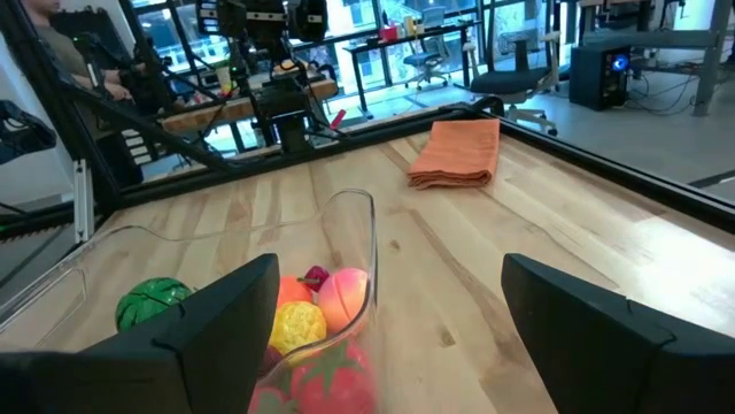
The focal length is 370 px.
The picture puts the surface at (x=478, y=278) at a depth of 346 millimetres.
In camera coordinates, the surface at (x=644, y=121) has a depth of 2835 millimetres.
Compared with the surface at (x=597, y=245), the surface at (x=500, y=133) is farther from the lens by 324 millimetres.
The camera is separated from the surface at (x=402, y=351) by 288 millimetres.
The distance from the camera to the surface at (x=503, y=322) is 293 millimetres.
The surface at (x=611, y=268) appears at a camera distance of 323 millimetres.
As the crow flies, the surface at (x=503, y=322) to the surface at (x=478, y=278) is 58 millimetres.
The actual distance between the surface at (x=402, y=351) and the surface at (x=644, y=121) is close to 3394 millimetres.
